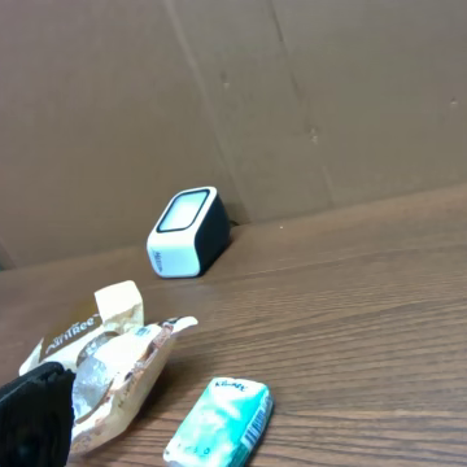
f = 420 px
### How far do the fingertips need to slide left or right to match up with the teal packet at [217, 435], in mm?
left: 54 mm

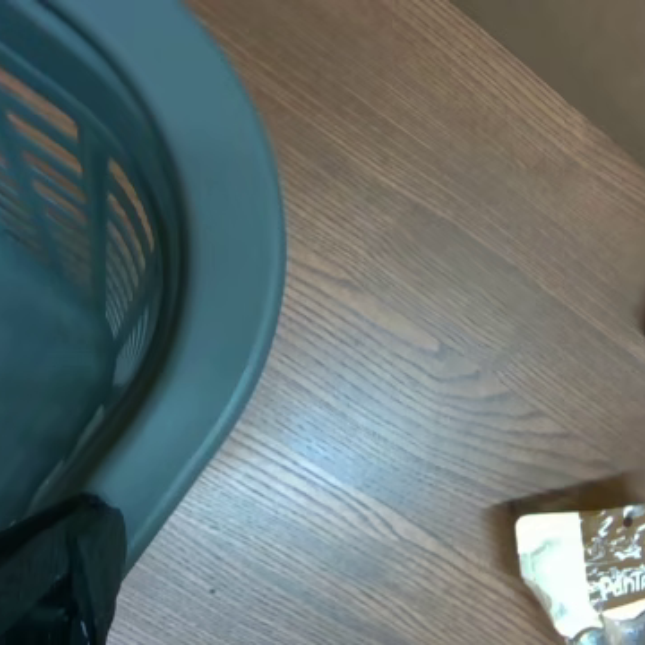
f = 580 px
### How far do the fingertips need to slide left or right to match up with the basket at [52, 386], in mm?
left: 188 mm

